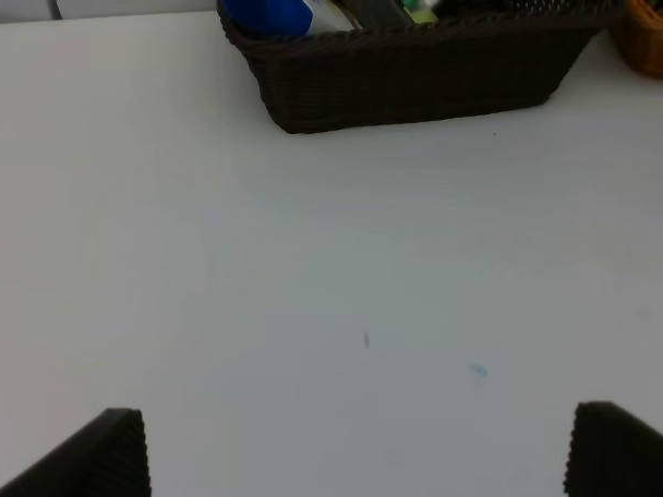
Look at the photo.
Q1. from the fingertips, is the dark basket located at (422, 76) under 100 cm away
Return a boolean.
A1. True

